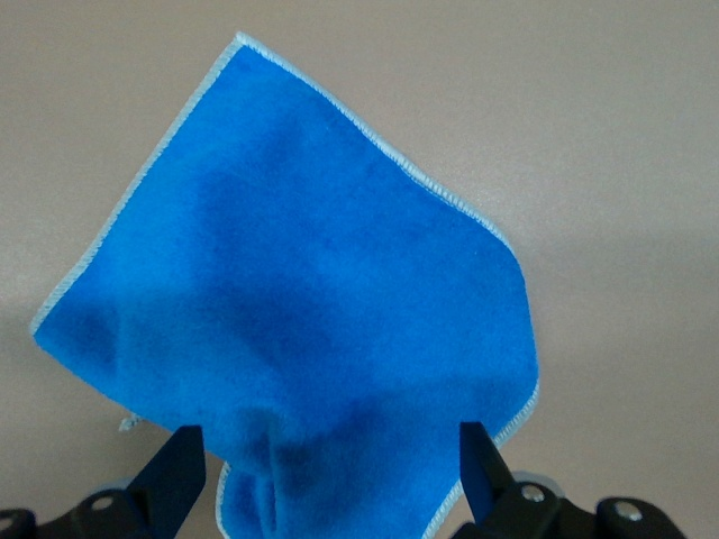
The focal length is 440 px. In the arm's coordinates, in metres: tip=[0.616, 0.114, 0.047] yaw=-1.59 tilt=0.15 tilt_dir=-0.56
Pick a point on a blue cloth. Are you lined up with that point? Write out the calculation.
Blue cloth: at (283, 291)
Going straight down, the gripper lands at: (331, 402)
Offset right in the picture ≈ -0.021 m
Offset up in the picture ≈ 0.052 m
Picture right, in the arm's axes = (cos(yaw), sin(yaw)) = (cos(-1.59), sin(-1.59)) = (-0.019, -1.000)
Picture up, in the arm's axes = (-sin(yaw), cos(yaw)) = (1.000, -0.019)
Move = offset right × picture right + offset up × picture up = -0.021 × (-0.019, -1.000) + 0.052 × (1.000, -0.019) = (0.052, 0.020) m
Goal = tip + move = (0.616, 0.114) + (0.052, 0.020) = (0.668, 0.134) m
Length of the move = √(0.052² + 0.020²) = 0.056 m
Lined up (within 0.02 m)? 0.056 ≥ 0.02, so no
